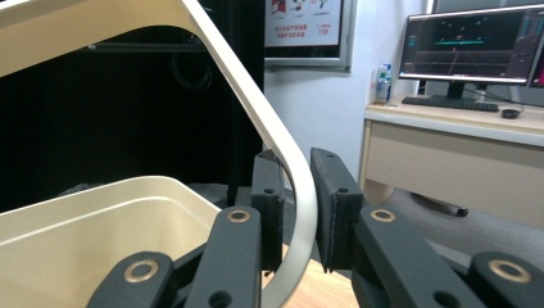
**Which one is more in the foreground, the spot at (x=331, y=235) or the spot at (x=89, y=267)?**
the spot at (x=331, y=235)

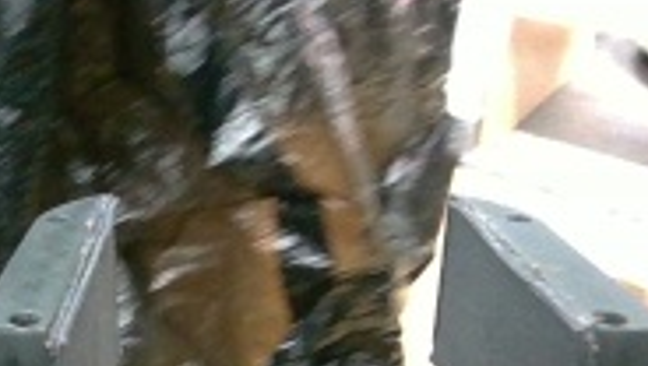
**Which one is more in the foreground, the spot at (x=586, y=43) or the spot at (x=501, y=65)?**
the spot at (x=501, y=65)

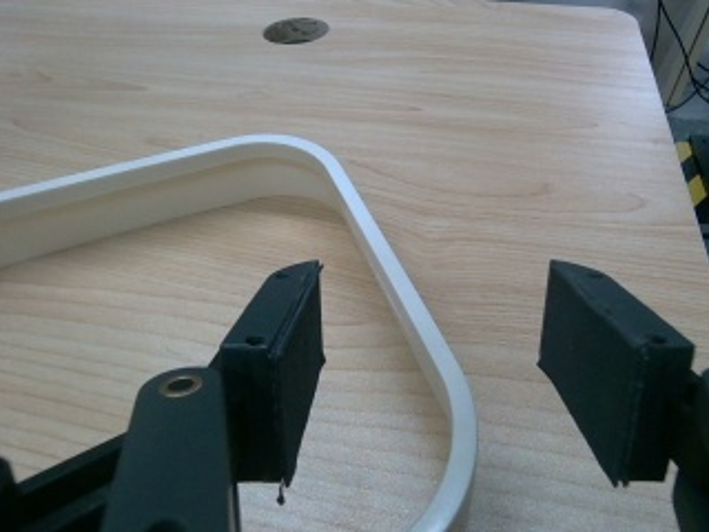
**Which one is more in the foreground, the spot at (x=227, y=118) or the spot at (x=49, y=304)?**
the spot at (x=49, y=304)

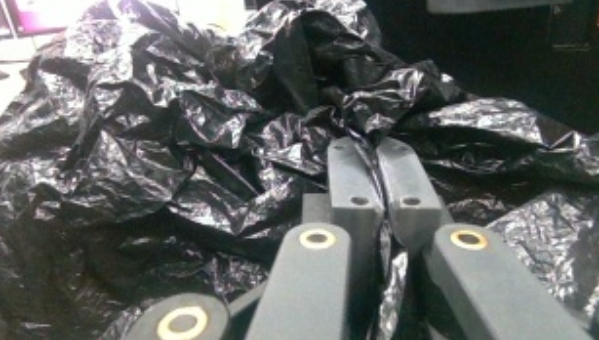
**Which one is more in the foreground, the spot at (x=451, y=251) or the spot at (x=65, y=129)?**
the spot at (x=451, y=251)

